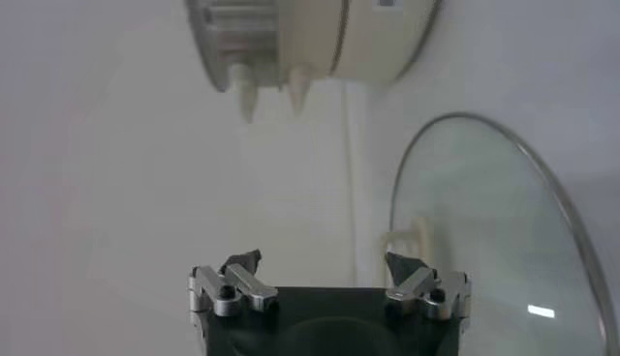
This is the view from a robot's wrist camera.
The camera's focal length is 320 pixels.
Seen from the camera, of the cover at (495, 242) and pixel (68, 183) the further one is pixel (68, 183).
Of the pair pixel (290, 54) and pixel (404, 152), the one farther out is pixel (404, 152).
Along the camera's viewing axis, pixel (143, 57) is 25.5in out.
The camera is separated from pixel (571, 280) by 7.3in.
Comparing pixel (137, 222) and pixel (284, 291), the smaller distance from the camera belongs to pixel (284, 291).
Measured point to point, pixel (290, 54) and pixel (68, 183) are 22.4in apart.
